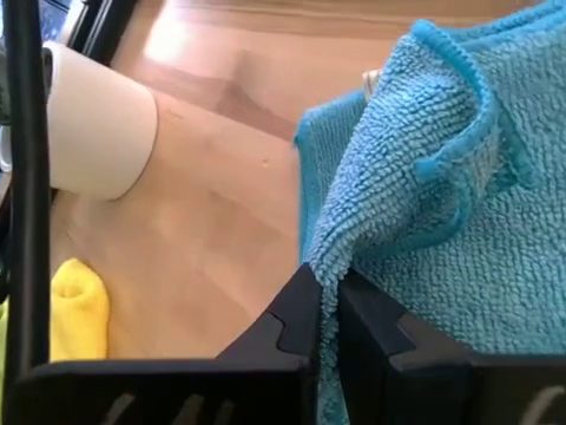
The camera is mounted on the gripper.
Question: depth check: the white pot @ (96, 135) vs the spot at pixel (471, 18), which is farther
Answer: The white pot @ (96, 135)

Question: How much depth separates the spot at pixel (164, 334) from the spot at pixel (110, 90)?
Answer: 4.2 cm

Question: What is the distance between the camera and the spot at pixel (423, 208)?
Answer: 10.4 cm

